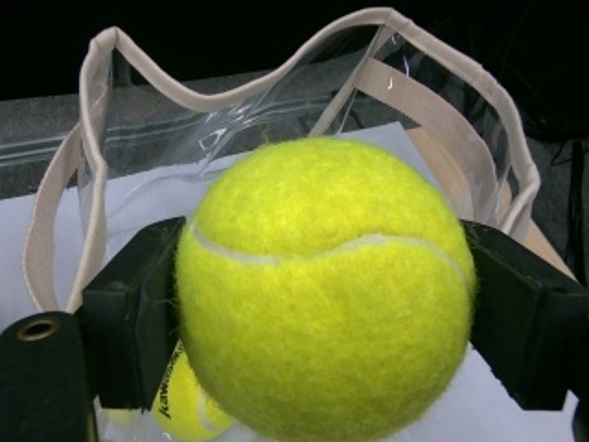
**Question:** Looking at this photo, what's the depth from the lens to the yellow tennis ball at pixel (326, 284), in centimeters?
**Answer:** The camera is 6.6 cm from the yellow tennis ball at pixel (326, 284).

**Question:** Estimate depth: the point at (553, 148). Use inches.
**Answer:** Roughly 56.0 in.

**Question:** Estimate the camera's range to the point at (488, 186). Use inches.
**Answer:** Roughly 9.8 in.

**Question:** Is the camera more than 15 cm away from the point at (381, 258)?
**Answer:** no

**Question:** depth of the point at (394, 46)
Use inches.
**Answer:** The depth is 11.7 in.

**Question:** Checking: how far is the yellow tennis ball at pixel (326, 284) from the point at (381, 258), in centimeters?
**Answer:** Best guess: 1.0 cm.

